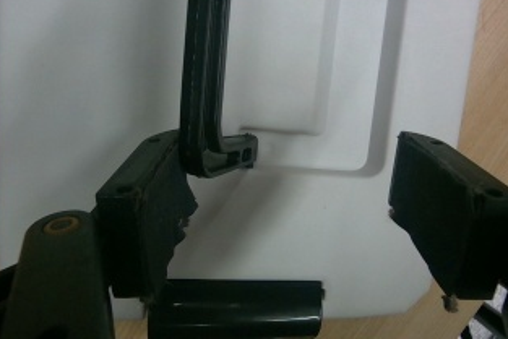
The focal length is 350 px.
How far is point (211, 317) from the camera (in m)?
0.131
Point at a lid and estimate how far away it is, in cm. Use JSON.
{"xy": [109, 70], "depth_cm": 12.4}
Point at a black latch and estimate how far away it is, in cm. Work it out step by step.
Pixel: (239, 318)
Edge pixels: (151, 308), (322, 308)
Size in the image = 322 - 151 = 171 px
Actual size ≈ 6.5 cm
Distance from the camera = focal length * actual size / size in the image = 350 * 6.5 / 171 = 13.3 cm
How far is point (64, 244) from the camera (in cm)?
6.3
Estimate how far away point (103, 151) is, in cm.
12.6
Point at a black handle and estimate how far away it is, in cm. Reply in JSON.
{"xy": [205, 64], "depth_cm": 7.4}
